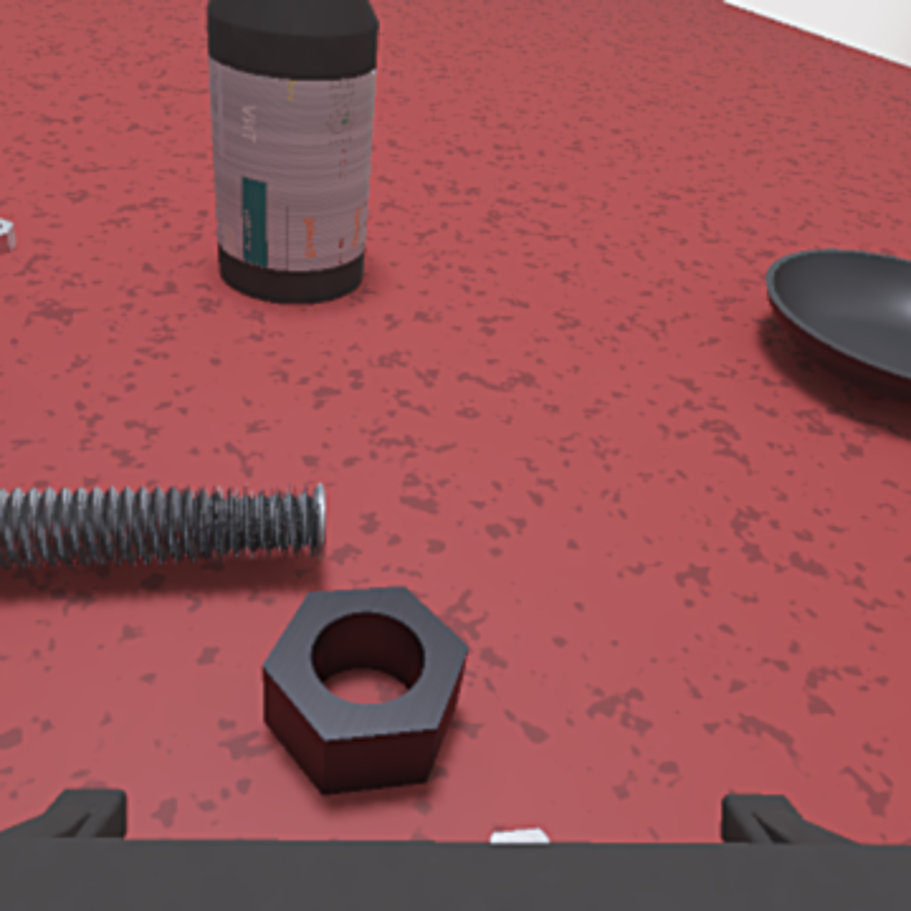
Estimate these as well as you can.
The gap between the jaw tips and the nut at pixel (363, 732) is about 40 mm.
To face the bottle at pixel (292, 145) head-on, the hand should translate 47 mm to the left and 144 mm up.
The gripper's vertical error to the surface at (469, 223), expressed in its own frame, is 137 mm up.
